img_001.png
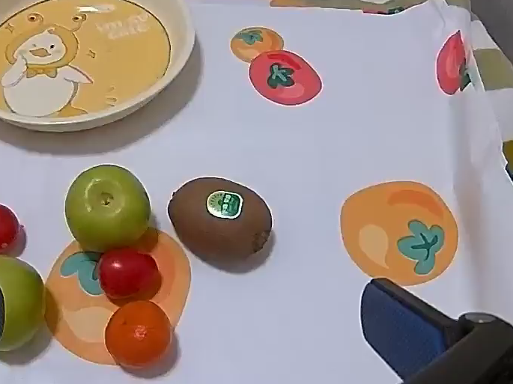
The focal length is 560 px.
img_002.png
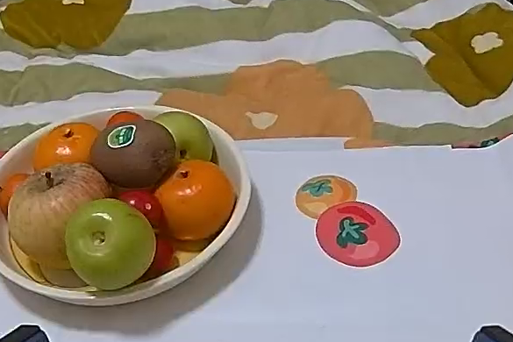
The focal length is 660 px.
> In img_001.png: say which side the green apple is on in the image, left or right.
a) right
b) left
b
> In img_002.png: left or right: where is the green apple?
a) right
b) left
b
